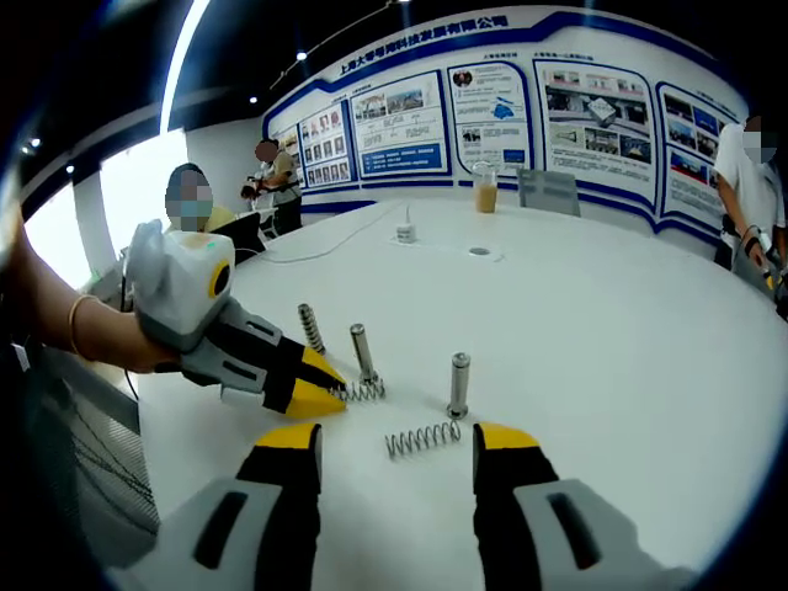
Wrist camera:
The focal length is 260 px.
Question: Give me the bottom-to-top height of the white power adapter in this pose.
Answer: 4.0 centimeters

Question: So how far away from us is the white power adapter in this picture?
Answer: 54.0 centimeters

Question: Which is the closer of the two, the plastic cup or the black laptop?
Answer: the black laptop

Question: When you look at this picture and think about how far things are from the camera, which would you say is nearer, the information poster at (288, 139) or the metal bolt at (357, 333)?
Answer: the metal bolt

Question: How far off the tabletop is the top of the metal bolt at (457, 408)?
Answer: 5.7 centimeters

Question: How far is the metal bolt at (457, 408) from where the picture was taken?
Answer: 17.8 centimeters

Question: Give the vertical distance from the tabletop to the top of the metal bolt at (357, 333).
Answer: 5.7 centimeters

